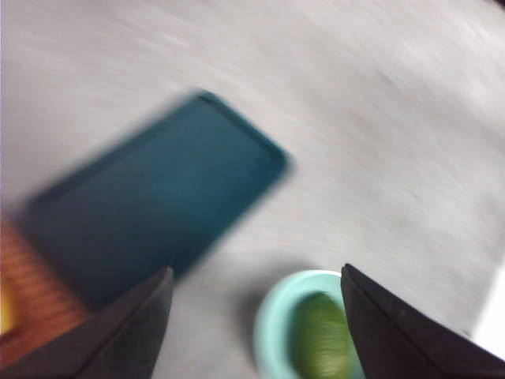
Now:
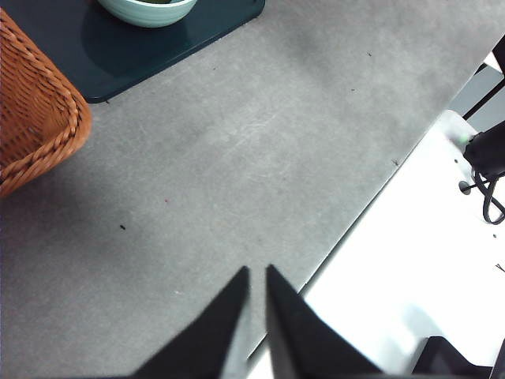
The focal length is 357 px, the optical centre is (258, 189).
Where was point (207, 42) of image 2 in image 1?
[235, 220]
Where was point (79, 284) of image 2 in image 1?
out of view
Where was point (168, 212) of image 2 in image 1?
out of view
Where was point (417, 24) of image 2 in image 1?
[464, 142]
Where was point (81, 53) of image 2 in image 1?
[111, 265]
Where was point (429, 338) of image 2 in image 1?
out of view
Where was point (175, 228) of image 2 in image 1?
out of view
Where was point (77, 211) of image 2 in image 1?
out of view
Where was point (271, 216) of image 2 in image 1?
out of view
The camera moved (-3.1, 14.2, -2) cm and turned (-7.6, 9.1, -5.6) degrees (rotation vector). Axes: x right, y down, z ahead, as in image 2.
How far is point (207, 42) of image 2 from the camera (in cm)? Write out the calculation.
Same point in image 1: (235, 220)
Lens distortion: small
Corrected for the turn = (235, 220) rotated by (7.6, -9.1, 5.6) degrees = (176, 167)
Parallax in y = 167 − 42 = 125 px
Pixels from centre = 167 − 189 = -22 px
Depth = (focal length × move down − pixels from centre × move ahead) ÷ parallax = (357 × 14.2 − (-22) × (-2)) ÷ 125 = (5069.4 − 44) ÷ 125 = 5025.4 ÷ 125 = 40.2 cm
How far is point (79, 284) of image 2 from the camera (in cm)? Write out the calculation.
Same point in image 1: out of view, so can't triangulate
Estimated depth ≈ 28.2 cm
